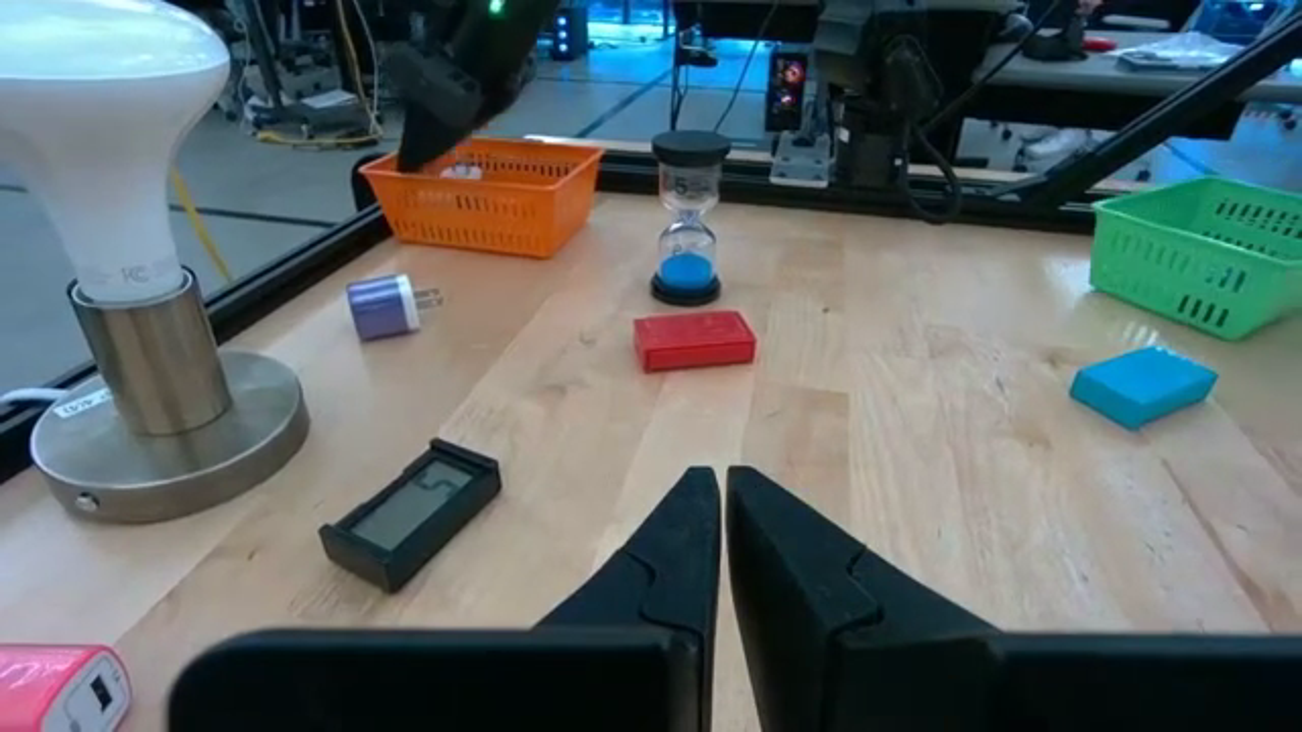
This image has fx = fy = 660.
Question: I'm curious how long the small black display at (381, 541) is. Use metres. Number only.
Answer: 0.062

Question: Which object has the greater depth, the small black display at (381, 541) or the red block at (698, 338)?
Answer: red block

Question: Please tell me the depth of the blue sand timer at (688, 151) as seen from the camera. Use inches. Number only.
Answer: 14.6

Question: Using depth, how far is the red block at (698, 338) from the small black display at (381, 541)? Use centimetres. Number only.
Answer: 18.9

